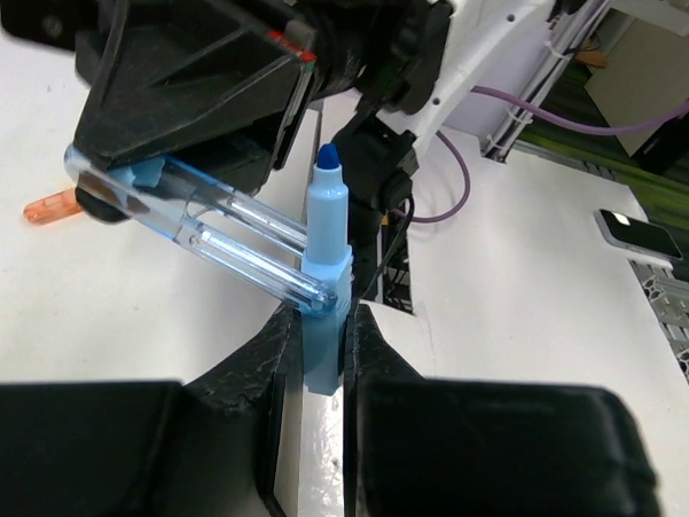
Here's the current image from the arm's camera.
What's the camera's distance to the light-blue marker at [326, 258], in centimeters? Use a full sentence. Answer: Along the camera's viewing axis, the light-blue marker at [326, 258] is 11.8 cm out.
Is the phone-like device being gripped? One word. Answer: No
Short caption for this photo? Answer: Robot grippers handling a light-blue marker
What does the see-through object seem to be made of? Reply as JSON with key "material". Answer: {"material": "clear plastic"}
Could you estimate how far the surface at [127, 243] is from the camera, in centimeters? Use a full sentence. Answer: The camera is separated from the surface at [127, 243] by 44.2 cm.
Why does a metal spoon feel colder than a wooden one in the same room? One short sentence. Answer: Metal conducts heat away from your hand faster than wood does.
